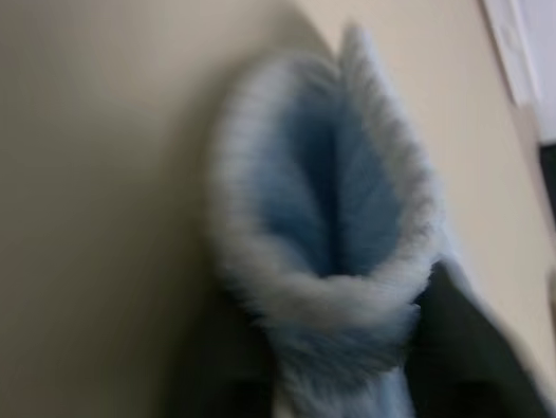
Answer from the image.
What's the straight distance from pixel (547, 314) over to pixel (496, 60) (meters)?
0.294 m or so.

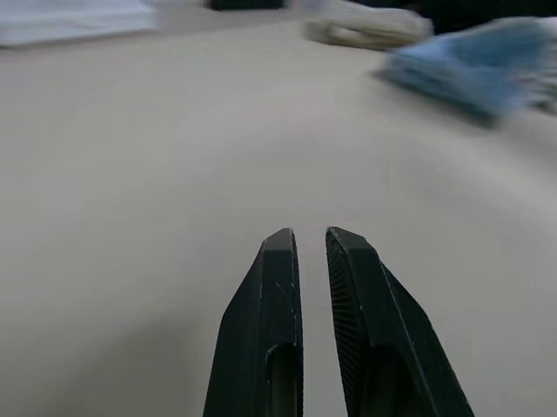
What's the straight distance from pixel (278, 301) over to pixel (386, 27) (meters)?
0.528 m or so.

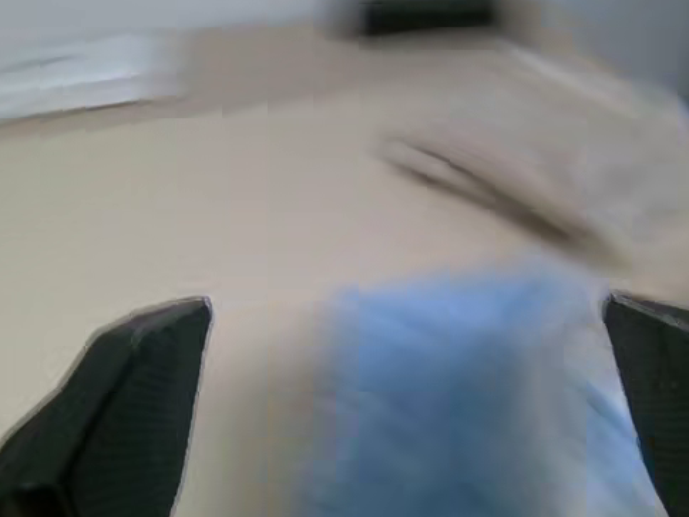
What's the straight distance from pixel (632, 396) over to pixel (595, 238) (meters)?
0.206 m or so.

